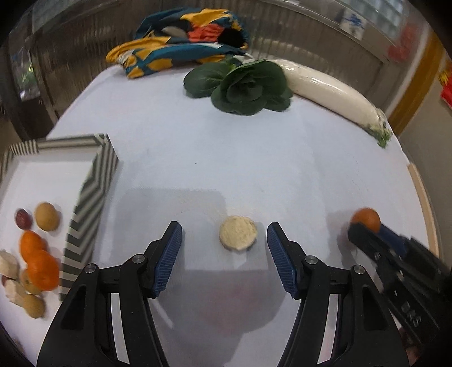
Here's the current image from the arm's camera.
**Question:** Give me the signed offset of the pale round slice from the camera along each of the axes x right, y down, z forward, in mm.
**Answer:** [9, 34, 115]

